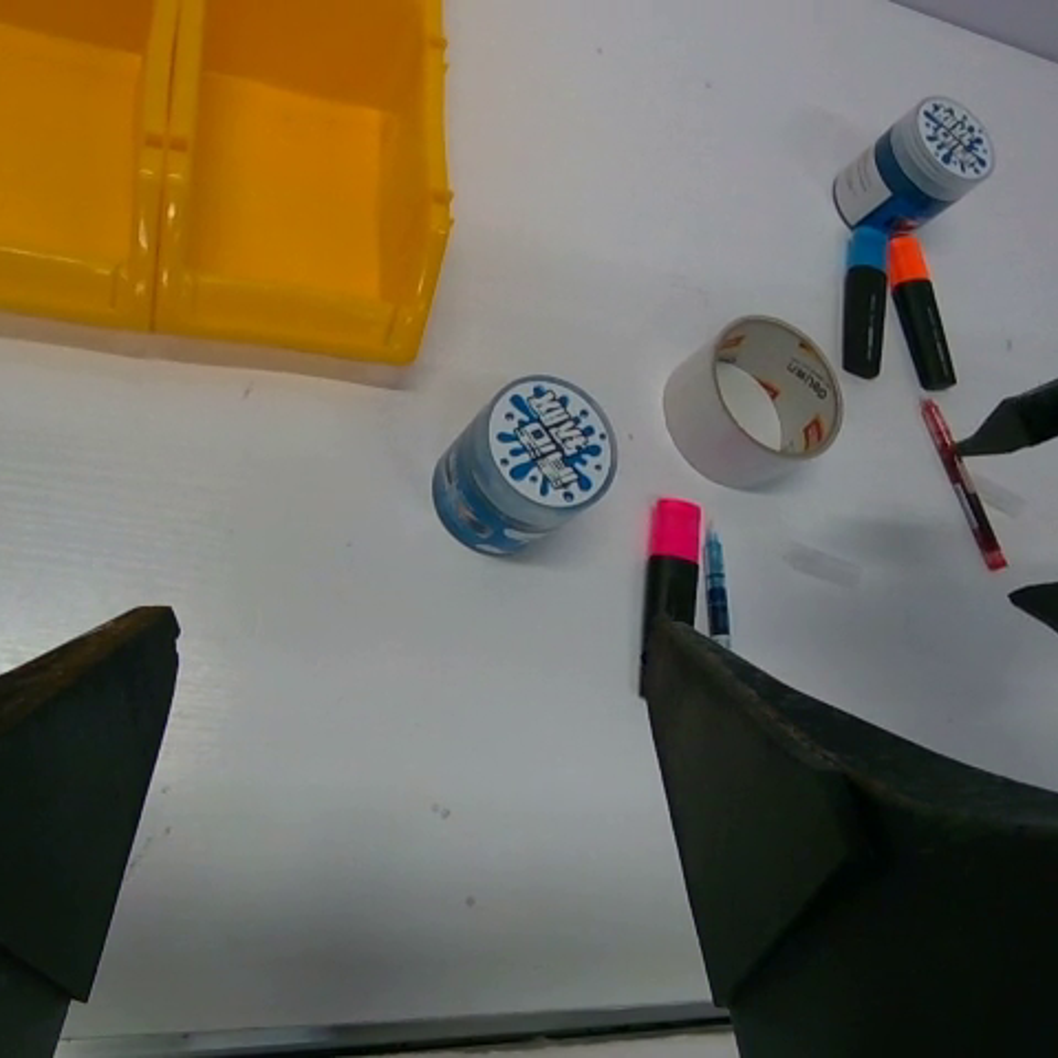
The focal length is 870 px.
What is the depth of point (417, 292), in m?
0.389
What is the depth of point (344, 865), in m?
0.364
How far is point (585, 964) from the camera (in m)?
0.385
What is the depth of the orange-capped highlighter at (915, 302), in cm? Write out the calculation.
True size ≈ 10.7 cm
Opposite edges: (897, 237), (940, 388)
Size in pixels = √((940 - 897)² + (388 - 237)²) = 157 px
Distance from the camera = focal length × true size / size in pixels = 870 × 10.7 / 157 = 59.3 cm
